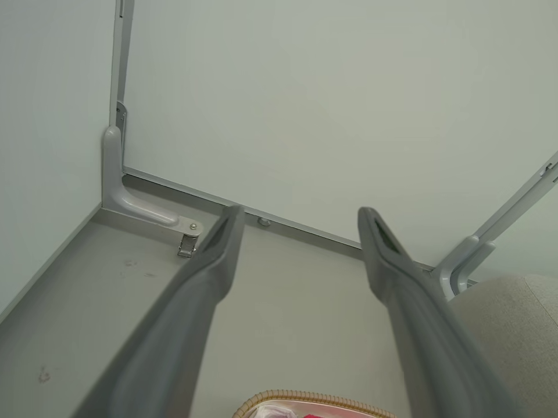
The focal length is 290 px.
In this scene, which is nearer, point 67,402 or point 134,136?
point 67,402

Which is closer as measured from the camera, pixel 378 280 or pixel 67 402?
pixel 378 280

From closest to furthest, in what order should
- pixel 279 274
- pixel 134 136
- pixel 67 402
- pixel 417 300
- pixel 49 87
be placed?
pixel 417 300 → pixel 49 87 → pixel 67 402 → pixel 134 136 → pixel 279 274

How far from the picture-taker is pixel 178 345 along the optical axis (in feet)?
0.21

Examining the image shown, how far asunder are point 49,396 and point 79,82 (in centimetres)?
45.2

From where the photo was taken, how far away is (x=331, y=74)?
1.790 feet

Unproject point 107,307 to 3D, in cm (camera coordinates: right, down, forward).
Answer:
(-31.7, 18.3, 53.3)

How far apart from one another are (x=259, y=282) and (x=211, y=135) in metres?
0.37

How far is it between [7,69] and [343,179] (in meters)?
0.61

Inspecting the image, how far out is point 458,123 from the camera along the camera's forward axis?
0.59 m

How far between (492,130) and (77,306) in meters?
0.92

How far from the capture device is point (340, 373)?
0.60 metres

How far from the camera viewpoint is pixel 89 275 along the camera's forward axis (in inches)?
22.17

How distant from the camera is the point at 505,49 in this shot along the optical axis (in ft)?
1.63

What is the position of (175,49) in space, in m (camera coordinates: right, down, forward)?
(-0.196, -0.305, 0.530)

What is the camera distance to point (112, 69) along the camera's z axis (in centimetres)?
44.6

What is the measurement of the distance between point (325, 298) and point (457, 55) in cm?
61.8

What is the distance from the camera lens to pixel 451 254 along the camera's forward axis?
2.738ft

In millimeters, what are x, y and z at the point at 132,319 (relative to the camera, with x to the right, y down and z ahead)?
(-269, 205, 533)

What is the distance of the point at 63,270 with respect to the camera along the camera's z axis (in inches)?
21.73

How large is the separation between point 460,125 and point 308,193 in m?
0.38

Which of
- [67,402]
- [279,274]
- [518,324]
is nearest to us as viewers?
[67,402]

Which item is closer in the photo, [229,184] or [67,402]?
[67,402]
